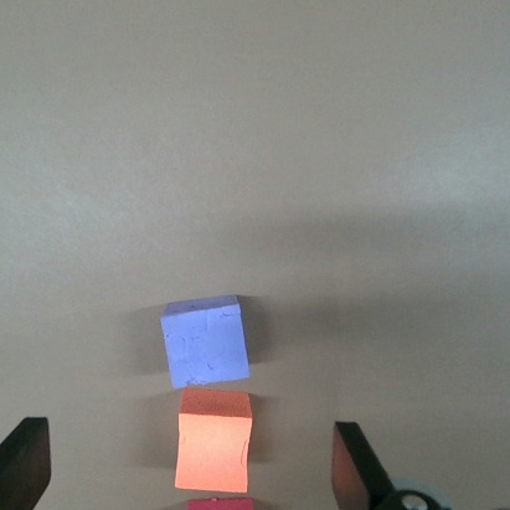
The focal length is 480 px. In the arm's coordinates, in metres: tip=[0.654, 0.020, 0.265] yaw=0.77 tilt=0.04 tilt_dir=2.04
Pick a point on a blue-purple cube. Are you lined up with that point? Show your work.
Blue-purple cube: pixel (202, 329)
Going straight down, the gripper lands at: (206, 334)
Gap right in the image: about -0.002 m
Gap up in the image: about 0.004 m
Image right, in the arm's axes = (cos(yaw), sin(yaw)) = (cos(0.77), sin(0.77)) = (0.718, 0.696)
Image up, in the arm's axes = (-sin(yaw), cos(yaw)) = (-0.696, 0.718)
Move = gap right * image right + gap up * image up = -0.002 * (0.718, 0.696) + 0.004 * (-0.696, 0.718) = (-0.004, 0.001) m
Target = tip + move = (0.654, 0.020) + (-0.004, 0.001) = (0.650, 0.021) m
Length of the move = sqrt((-0.004)^2 + 0.001^2) = 0.004 m
Lined up (within 0.02 m)? 0.004 < 0.02, so yes
